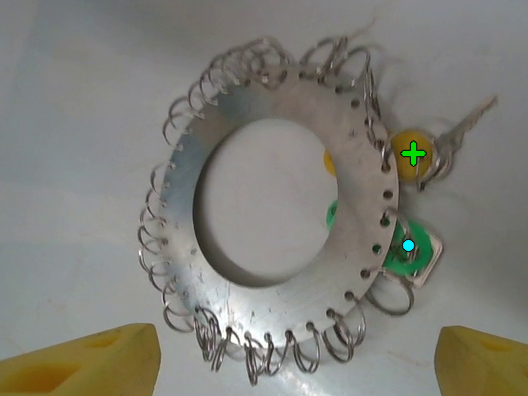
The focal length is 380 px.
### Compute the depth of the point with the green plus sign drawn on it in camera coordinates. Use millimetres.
Approximately 155 millimetres

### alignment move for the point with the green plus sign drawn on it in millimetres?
Right 48 millimetres and up 23 millimetres

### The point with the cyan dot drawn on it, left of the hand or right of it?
Right

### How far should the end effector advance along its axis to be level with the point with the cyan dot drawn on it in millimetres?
Approximately 60 millimetres

